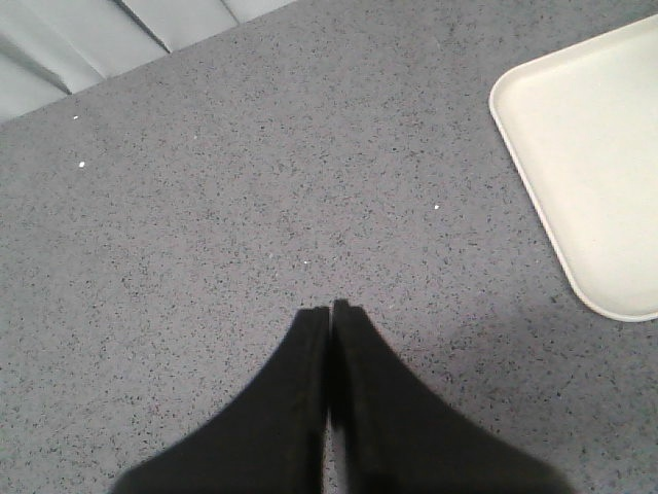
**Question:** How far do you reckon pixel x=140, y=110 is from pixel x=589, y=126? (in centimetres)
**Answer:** Best guess: 45.4 centimetres.

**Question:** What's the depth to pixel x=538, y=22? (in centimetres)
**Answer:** About 44.7 centimetres from the camera.

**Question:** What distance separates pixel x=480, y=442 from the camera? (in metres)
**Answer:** 0.067 metres, roughly.

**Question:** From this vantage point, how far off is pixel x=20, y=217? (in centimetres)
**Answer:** Maybe 55.8 centimetres.

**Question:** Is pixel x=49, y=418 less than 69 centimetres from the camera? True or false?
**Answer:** true

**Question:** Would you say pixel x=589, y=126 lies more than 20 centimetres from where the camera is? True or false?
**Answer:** true

